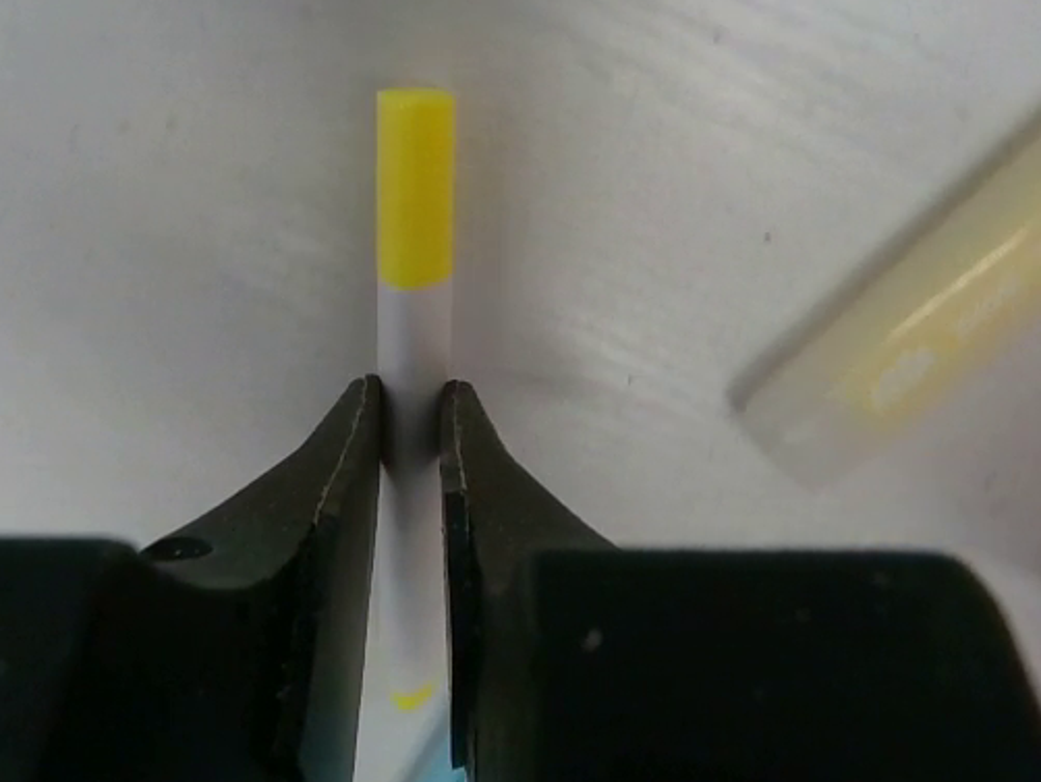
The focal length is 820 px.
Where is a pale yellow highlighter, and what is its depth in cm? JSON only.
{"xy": [946, 310], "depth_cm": 14.2}
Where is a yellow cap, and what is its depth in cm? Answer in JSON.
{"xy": [417, 183], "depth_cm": 12.9}
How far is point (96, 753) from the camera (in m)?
0.036
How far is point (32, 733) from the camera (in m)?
0.031
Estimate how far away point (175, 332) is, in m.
0.159
